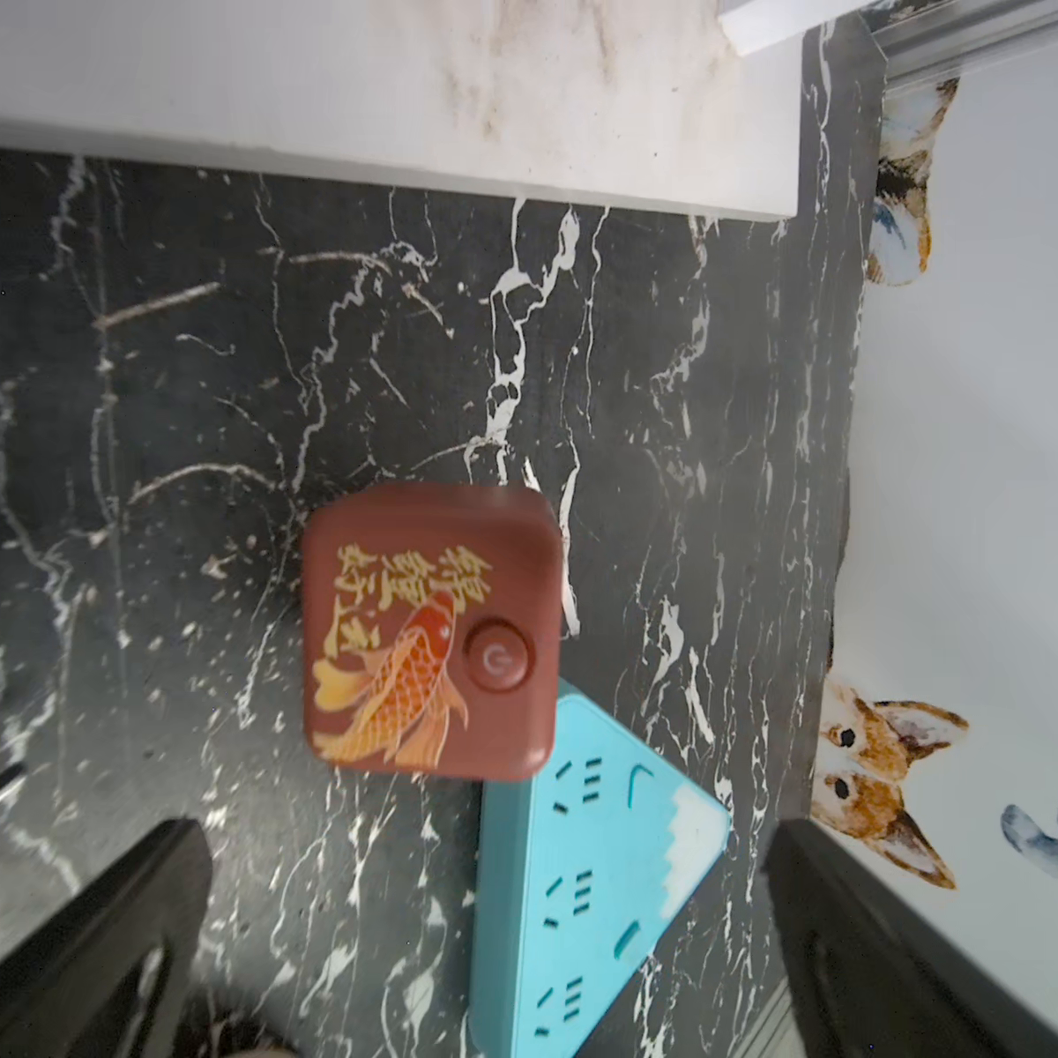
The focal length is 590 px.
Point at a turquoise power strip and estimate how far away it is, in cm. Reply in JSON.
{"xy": [599, 839], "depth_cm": 21.0}
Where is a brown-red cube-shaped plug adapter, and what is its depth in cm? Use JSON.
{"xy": [429, 563], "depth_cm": 11.6}
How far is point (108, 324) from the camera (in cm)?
12.6
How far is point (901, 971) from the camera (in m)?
0.066
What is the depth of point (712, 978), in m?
0.385
